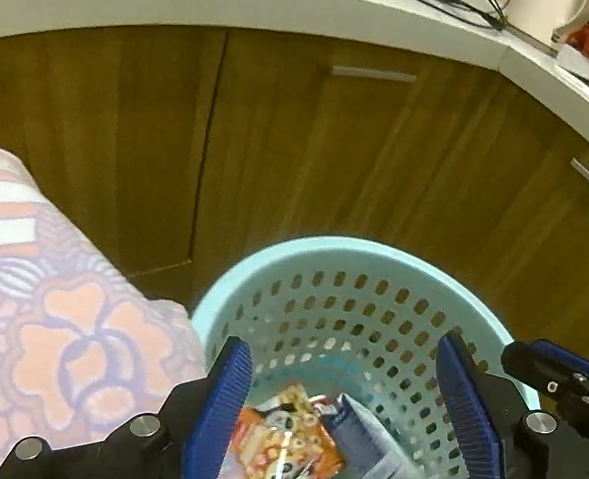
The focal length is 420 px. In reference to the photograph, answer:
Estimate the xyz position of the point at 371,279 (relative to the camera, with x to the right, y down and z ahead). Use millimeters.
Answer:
(69, 36, 365)

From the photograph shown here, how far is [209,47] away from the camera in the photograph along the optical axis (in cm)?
36.5

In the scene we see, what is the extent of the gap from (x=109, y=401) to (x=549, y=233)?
621 mm

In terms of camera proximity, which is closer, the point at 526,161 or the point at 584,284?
the point at 584,284

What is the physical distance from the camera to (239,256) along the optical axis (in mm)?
630

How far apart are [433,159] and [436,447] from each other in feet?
1.638

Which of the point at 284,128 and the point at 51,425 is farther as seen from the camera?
the point at 284,128

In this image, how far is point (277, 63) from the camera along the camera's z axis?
16.41 inches

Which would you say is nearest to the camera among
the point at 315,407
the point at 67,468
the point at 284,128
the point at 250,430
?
the point at 67,468

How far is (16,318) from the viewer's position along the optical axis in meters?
0.164

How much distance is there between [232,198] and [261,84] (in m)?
0.163

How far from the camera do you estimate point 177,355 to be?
0.188 metres

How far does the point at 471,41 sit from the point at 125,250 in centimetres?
54.7

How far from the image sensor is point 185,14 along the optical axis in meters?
0.318

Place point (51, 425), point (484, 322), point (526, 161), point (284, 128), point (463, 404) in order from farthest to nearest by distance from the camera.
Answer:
point (526, 161) → point (284, 128) → point (484, 322) → point (51, 425) → point (463, 404)

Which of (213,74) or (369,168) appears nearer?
(213,74)

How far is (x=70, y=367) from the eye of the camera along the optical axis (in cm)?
16.1

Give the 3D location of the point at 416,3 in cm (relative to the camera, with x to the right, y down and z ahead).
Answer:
(16.7, -34.4, 51.3)

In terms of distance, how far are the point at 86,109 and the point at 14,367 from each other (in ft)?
0.901

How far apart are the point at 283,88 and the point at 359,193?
0.890 ft

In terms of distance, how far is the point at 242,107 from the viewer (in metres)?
0.439

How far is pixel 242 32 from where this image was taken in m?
0.369

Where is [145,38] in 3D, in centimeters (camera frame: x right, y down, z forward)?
(-13.8, -17.8, 32.5)
